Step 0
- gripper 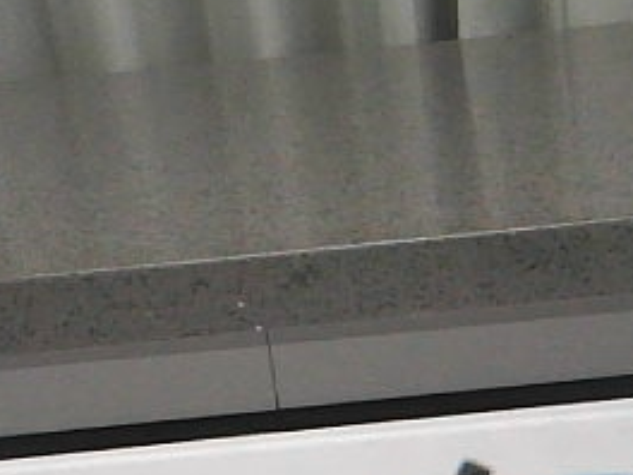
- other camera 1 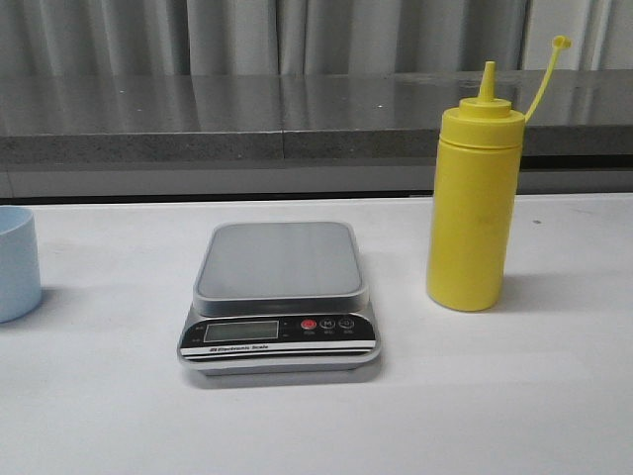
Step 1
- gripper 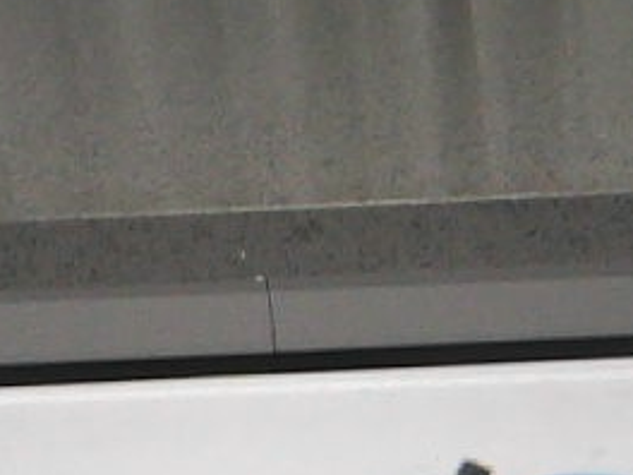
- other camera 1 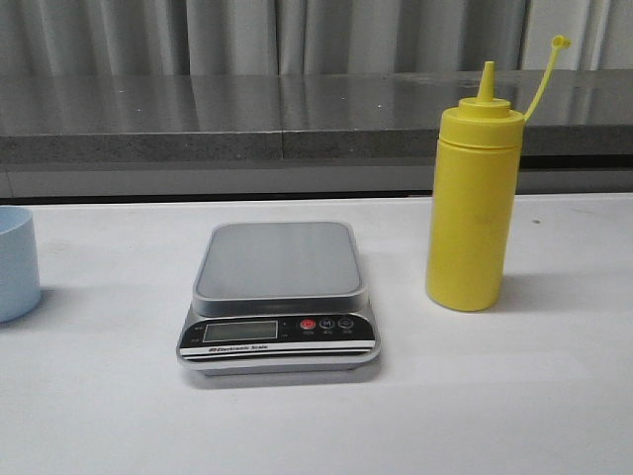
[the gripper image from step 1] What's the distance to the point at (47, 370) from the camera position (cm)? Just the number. 63.9
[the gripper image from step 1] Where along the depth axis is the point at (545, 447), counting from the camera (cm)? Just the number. 52.8
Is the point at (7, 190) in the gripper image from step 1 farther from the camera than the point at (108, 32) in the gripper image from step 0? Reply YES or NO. NO
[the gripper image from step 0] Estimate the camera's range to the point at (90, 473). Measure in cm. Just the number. 58.7
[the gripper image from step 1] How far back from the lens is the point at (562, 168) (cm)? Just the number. 59.0
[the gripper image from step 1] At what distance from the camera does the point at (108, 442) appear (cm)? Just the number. 57.2
